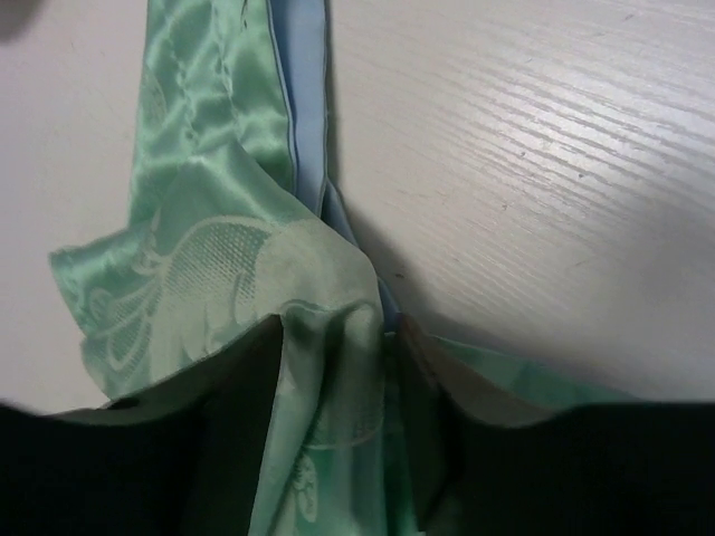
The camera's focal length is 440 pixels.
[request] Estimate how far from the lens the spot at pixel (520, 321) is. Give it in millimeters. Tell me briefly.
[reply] 143 mm or so.
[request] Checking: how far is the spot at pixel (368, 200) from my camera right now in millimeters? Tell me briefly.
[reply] Looks like 169 mm.
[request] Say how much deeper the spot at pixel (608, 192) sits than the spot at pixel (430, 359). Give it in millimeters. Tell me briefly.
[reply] by 22 mm
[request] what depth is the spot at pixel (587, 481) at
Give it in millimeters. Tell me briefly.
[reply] Roughly 31 mm from the viewpoint.
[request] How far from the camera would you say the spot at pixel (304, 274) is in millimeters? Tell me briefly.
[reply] 138 mm, roughly.
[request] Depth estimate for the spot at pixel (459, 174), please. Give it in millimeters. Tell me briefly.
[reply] The camera is 148 mm from the spot at pixel (459, 174).
